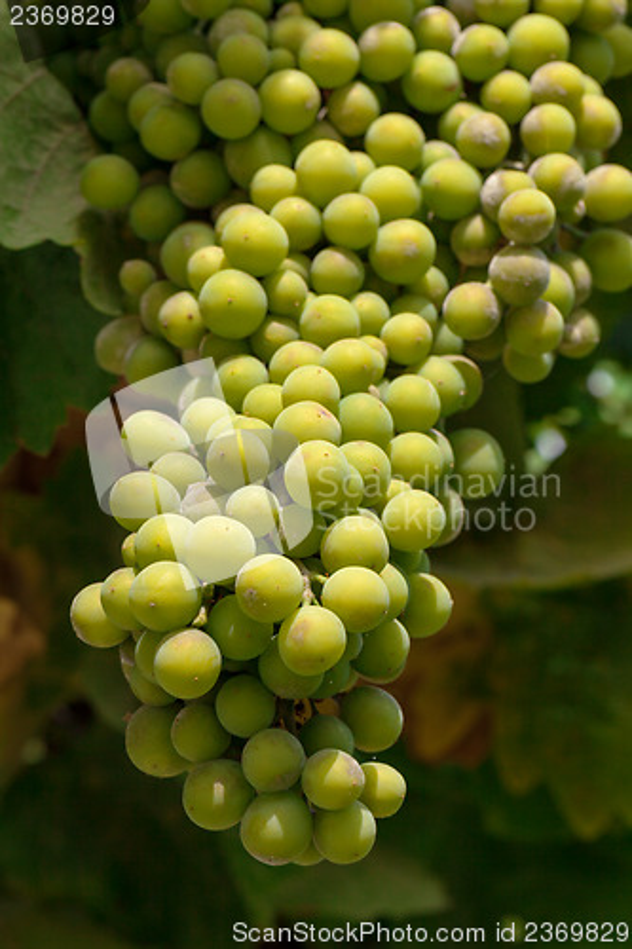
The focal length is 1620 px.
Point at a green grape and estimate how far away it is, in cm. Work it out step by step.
Location: (276, 828)
Edge pixels: (255, 858), (298, 796)
Size in the image = √((298 - 255)² + (858 - 796)²) = 75 px
Actual size ≈ 1.5 cm
Distance = focal length · actual size / size in the image = 1620 · 1.5 / 75 = 32.4 cm
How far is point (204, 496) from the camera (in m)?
0.329
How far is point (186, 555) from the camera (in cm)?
31.6
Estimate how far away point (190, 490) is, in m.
0.334
